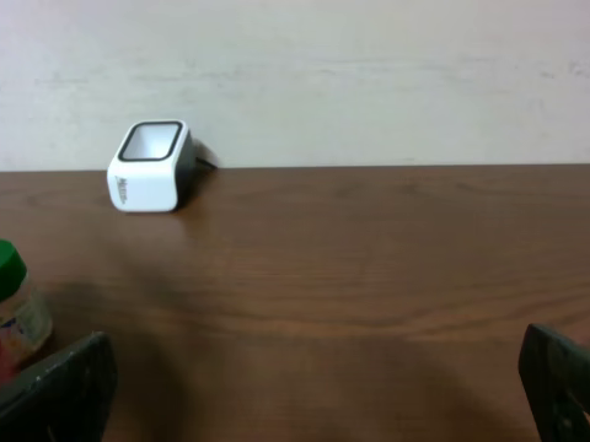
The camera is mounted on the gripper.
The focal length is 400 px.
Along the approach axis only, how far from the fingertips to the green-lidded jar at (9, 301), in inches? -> ~6.4 in
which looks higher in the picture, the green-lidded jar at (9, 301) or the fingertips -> the green-lidded jar at (9, 301)
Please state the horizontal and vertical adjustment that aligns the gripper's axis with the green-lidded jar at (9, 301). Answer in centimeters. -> 22.1 cm to the left, 10.2 cm down
